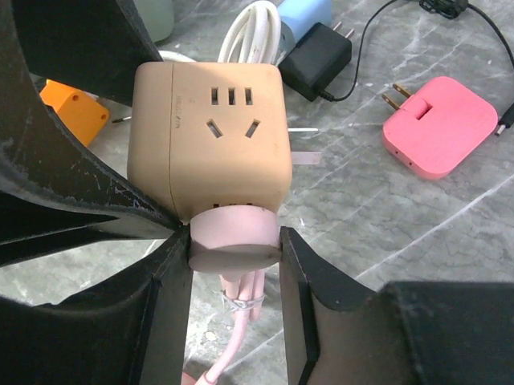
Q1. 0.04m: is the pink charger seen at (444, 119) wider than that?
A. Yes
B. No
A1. A

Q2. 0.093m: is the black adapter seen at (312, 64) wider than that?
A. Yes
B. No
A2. B

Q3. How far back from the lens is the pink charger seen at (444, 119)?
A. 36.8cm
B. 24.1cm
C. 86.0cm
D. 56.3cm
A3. B

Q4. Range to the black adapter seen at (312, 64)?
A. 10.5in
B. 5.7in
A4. A

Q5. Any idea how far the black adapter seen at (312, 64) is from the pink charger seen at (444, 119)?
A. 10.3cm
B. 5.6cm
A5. A

